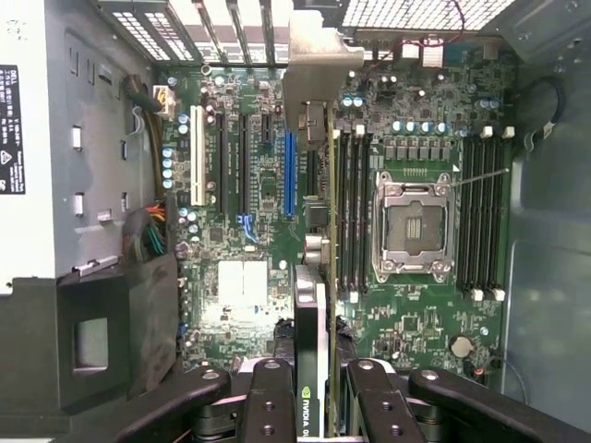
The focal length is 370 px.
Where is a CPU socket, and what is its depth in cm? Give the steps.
Position in the image: (413, 212)
Edge pixels: (411, 272), (414, 183)
Size in pixels = √((414 − 411)² + (272 − 183)²) = 89 px
Physical size ≈ 8.3 cm
Distance from the camera = focal length × physical size ÷ size in pixels = 370 × 8.3 ÷ 89 = 34.5 cm
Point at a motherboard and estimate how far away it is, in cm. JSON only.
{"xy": [423, 136], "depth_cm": 33.1}
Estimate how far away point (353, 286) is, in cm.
33.7
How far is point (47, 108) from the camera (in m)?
0.184
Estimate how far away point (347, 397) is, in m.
0.102
